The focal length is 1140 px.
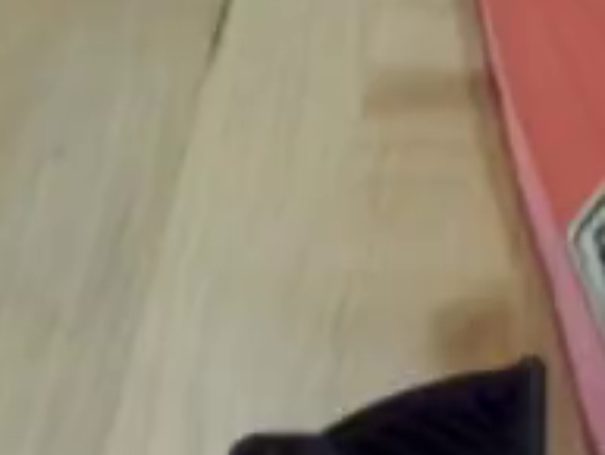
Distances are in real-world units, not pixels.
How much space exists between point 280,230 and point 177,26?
0.075m

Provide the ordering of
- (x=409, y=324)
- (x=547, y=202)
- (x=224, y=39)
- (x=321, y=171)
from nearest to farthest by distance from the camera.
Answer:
(x=547, y=202)
(x=409, y=324)
(x=321, y=171)
(x=224, y=39)

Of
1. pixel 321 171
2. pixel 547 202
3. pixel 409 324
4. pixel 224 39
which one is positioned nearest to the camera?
pixel 547 202

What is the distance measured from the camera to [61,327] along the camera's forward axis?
305 mm

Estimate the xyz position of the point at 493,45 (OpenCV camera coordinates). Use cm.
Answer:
(4.8, -4.6, 28.7)

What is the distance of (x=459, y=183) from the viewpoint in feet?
0.988

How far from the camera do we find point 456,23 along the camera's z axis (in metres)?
0.327

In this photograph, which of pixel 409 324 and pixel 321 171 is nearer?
pixel 409 324

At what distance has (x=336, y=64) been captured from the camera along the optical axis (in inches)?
12.90

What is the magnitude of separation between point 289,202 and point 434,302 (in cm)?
4.9

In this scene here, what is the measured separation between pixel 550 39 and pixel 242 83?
10.4 cm

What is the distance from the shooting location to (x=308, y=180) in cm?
31.1

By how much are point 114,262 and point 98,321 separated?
0.055 ft

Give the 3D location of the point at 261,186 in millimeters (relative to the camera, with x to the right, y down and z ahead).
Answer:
(-10, -11, 313)

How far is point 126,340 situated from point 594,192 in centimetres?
12.5

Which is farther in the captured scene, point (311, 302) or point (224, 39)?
point (224, 39)

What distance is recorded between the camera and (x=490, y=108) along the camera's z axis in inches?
12.21

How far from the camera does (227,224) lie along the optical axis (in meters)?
0.310

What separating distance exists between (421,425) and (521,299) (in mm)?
134

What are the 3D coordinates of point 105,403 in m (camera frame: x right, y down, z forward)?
(-0.046, 0.043, 0.292)

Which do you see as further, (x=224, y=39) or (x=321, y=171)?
(x=224, y=39)

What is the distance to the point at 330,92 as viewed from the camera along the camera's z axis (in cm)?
32.4

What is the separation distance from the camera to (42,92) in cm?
34.2
